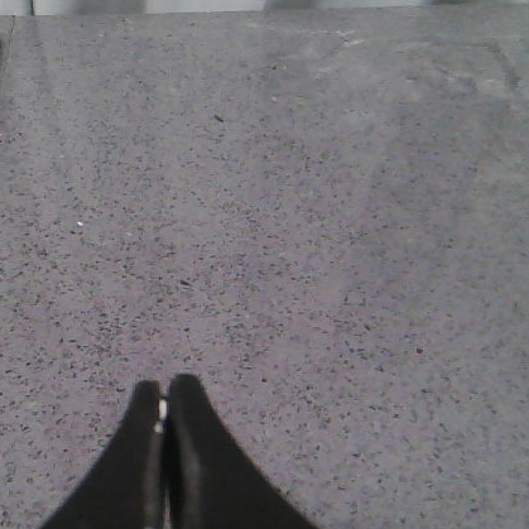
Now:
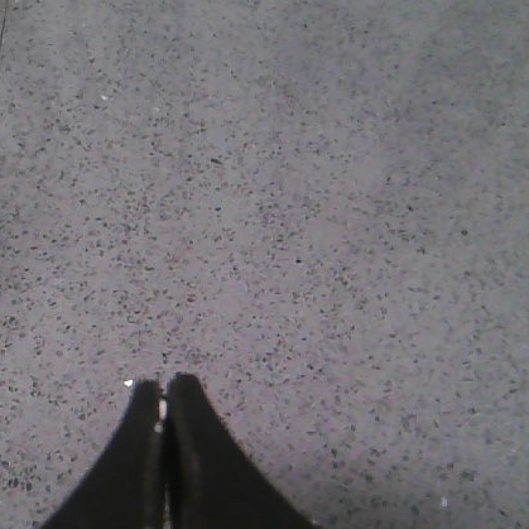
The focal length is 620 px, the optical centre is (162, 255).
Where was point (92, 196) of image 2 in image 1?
[67, 318]
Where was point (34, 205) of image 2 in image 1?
[10, 328]
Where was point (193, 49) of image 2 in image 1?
[163, 178]
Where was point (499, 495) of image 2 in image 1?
out of view
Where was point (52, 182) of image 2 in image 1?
[28, 305]
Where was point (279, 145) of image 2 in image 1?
[243, 267]
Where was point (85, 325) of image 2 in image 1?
[56, 449]
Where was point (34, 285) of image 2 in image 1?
[7, 410]
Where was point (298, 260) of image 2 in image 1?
[264, 380]
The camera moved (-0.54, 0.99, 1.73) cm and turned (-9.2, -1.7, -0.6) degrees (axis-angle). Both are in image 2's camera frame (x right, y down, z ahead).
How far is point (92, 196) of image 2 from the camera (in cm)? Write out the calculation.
Match in image 1: (67, 318)
Lens distortion: small
Corrected for the turn = (67, 318) rotated by (9.2, 1.7, 0.6) degrees = (86, 217)
Shift in y = 217 - 196 = 21 px
Pixels from centre = 217 - 255 = -38 px
Depth = (focal length × move down - pixels from centre × move ahead) / shift = (620 × 0.99 - (-38) × 1.73) / 21 = (613.8 - (-65.74)) / 21 = 679.54 / 21 = 32.4 cm
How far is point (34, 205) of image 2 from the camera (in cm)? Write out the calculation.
Match in image 1: (10, 328)
Lens distortion: small
Corrected for the turn = (10, 328) rotated by (9.2, 1.7, 0.6) degrees = (30, 226)
Shift in y = 226 - 205 = 21 px
Pixels from centre = 226 - 255 = -29 px
Depth = (focal length × move down - pixels from centre × move ahead) / shift = (620 × 0.99 - (-29) × 1.73) / 21 = (613.8 - (-50.17)) / 21 = 663.97 / 21 = 31.6 cm
